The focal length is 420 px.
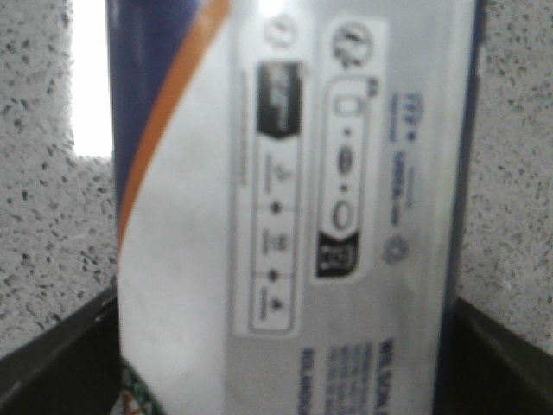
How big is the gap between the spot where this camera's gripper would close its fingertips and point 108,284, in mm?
56

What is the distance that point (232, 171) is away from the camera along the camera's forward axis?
0.216 feet

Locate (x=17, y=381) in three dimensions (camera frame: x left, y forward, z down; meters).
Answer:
(0.046, 0.077, 0.033)

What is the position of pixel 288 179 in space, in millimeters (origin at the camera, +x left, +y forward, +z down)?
(-2, 64, -3)

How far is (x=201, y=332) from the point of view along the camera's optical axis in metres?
0.073

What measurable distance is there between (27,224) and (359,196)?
10.3cm

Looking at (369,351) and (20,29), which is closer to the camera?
(369,351)

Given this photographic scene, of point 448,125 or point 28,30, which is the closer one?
point 448,125

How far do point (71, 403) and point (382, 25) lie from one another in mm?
96

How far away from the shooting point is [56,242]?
126mm

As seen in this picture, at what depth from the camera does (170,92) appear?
0.064 m

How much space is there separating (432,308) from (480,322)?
3.3cm

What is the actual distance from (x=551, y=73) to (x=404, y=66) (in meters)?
0.112

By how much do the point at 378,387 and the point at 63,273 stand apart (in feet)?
0.323

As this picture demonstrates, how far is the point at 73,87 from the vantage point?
11.9 centimetres

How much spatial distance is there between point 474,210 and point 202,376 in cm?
11.3

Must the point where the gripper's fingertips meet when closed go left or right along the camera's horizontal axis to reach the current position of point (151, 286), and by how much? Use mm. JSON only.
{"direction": "left", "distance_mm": 24}

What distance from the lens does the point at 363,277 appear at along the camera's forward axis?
0.218ft

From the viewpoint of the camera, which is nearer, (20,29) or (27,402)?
(27,402)

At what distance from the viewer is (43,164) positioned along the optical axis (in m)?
0.121

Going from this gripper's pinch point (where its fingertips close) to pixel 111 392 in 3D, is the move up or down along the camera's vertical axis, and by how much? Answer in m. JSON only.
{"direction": "down", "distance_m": 0.017}

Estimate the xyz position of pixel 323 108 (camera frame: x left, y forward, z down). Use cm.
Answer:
(-0.7, 6.1, -1.3)

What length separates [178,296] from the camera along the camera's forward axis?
0.233ft

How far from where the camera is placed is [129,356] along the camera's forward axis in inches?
3.13

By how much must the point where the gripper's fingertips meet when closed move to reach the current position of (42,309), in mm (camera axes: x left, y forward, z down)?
(72, 12, 2)
